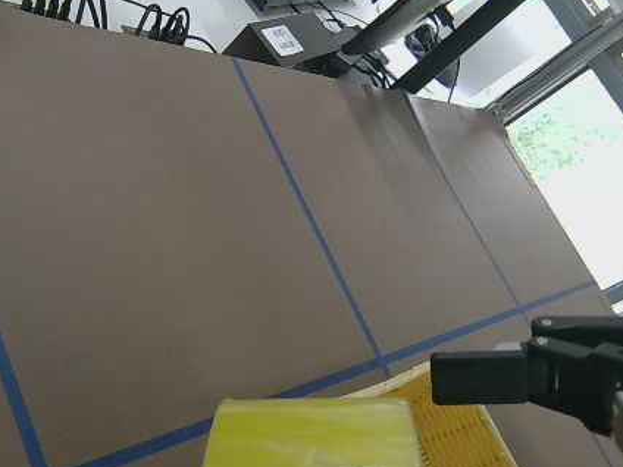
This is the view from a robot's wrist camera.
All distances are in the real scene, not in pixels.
straight-line distance pixel (209,403) to pixel (304,301): 18.1 centimeters
pixel (357,171) compared to pixel (172,134), nearer: pixel (172,134)
nearer item, pixel (304,301) vs pixel (113,281): pixel (113,281)
Euclidean pixel (319,222)–pixel (357,171): 15.5 centimeters
measured depth of pixel (209,403): 52.4 centimeters
pixel (172,134) / pixel (566,307) distance: 79.1 centimeters
more distant: pixel (319,222) or pixel (566,307): pixel (566,307)
